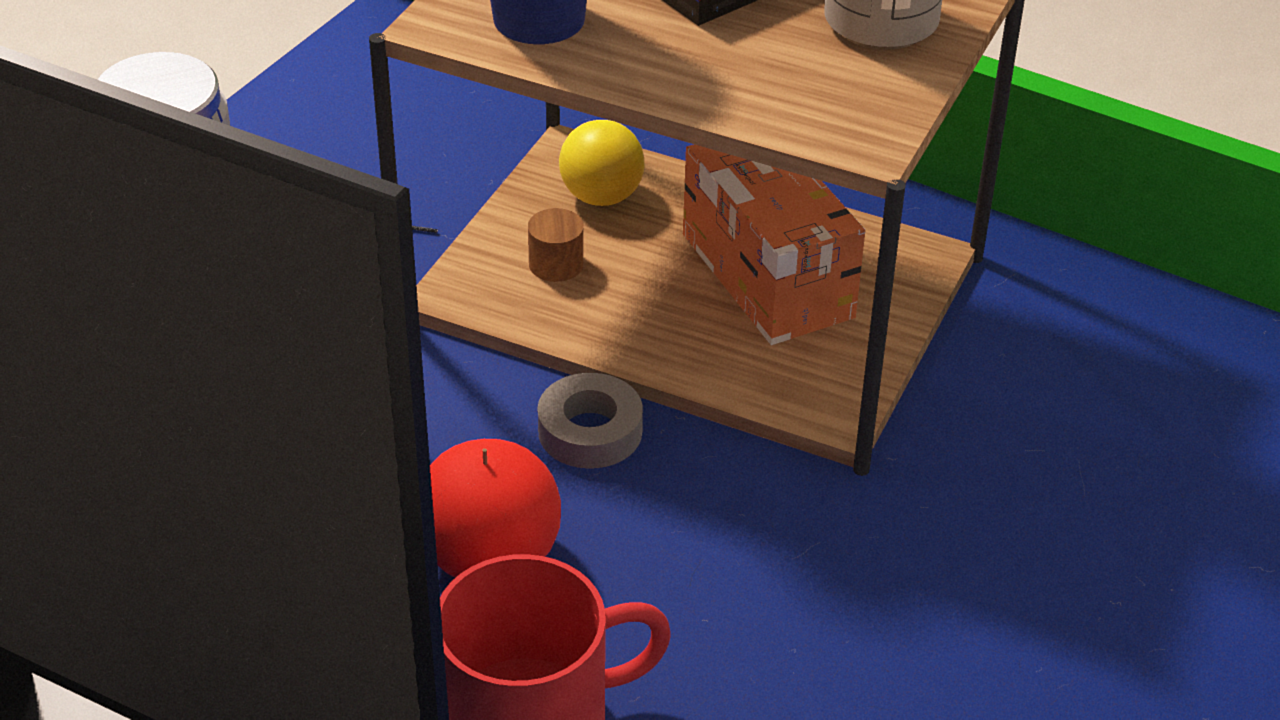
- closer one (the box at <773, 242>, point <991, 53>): The box at <773, 242>
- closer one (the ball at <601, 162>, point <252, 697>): Point <252, 697>
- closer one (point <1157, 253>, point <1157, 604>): Point <1157, 604>
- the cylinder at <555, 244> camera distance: 4.3 feet
